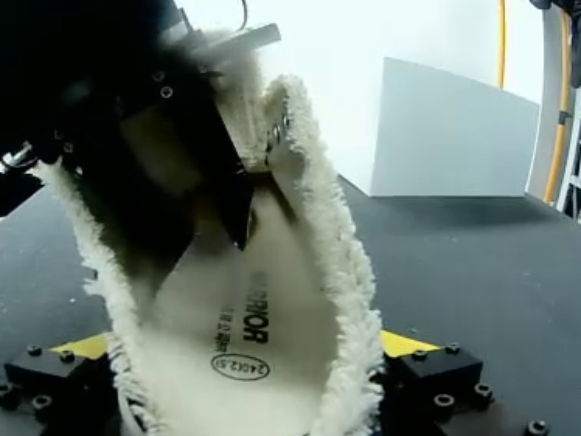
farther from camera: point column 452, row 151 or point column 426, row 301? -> point column 452, row 151
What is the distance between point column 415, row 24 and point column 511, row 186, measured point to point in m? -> approx. 1.016 meters
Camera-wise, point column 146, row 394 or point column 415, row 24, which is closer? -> point column 146, row 394
